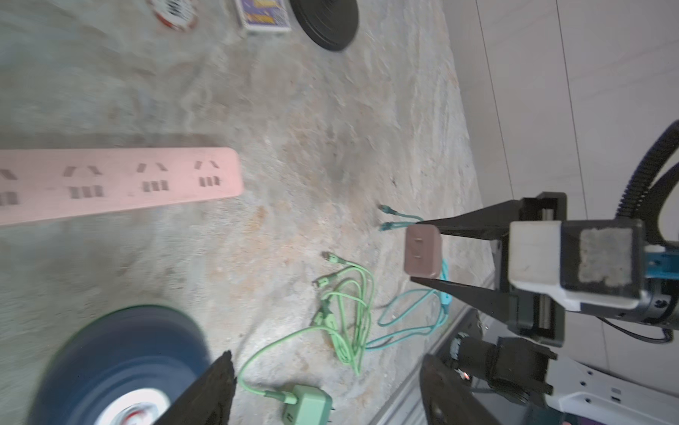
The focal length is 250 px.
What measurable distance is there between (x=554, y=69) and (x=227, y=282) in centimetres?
68.0

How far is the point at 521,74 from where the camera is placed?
0.557 metres

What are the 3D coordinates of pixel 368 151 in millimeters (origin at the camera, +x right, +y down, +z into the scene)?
(43, -87, 395)

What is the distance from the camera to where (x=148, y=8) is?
0.226 metres

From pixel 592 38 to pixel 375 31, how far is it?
391mm

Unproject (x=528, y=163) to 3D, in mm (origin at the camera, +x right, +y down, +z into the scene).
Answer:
(424, -103, 598)

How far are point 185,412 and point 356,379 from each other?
341 millimetres

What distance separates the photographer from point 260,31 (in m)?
0.294

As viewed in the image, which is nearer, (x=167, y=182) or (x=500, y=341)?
(x=167, y=182)

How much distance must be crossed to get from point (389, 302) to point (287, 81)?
331mm

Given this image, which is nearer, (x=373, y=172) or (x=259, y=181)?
(x=259, y=181)

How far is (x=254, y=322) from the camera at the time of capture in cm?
26.7

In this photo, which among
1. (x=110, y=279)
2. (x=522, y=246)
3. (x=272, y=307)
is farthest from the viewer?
(x=272, y=307)

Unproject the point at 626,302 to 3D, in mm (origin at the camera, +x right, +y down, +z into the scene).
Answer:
(130, 38, 121)

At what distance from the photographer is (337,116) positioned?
1.183 feet

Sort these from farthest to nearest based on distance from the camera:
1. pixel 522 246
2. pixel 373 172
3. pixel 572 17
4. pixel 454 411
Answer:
pixel 572 17 > pixel 373 172 > pixel 522 246 > pixel 454 411

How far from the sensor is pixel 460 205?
1.856 ft

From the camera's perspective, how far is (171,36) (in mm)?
236

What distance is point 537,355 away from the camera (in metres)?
0.404

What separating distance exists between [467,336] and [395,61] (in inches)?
19.59

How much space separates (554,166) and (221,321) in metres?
0.687

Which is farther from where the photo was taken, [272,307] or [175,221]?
[272,307]

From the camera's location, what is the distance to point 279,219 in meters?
0.293
